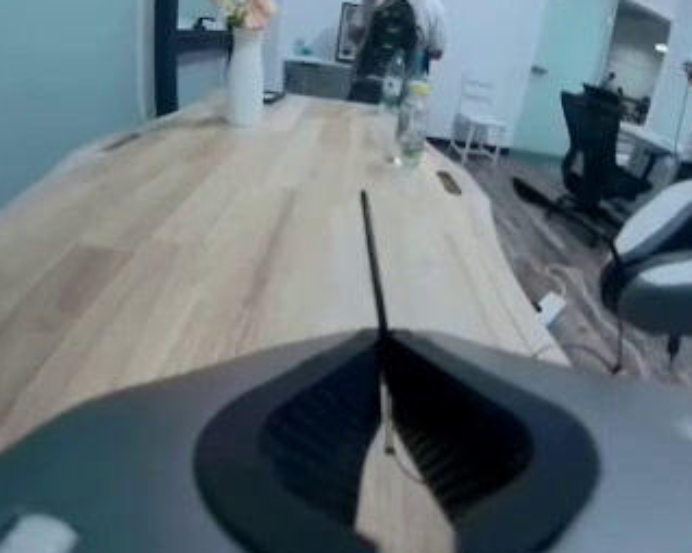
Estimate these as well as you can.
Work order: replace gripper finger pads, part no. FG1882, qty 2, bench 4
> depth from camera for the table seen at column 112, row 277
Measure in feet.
Roughly 0.9 ft from the viewpoint.
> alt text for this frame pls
Wrist-camera view over a long wooden table in an office, with a dark gripper in the foreground.
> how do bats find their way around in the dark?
Most bats use echolocation, making high-pitched calls and listening for the echoes.
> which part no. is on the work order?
FG1882
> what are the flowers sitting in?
A white vase
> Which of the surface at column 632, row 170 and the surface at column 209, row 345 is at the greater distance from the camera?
I think the surface at column 632, row 170.
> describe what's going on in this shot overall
The camera looks along a long wooden table in an office-like room, with the dark gripper jaws at the bottom of the frame. There are flowers in a vase and clear bottles on the table, and a person stands past its far end. Office chairs and a pale green door are off to the right.
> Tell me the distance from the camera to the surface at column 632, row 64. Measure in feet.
It's about 7.6 ft away.
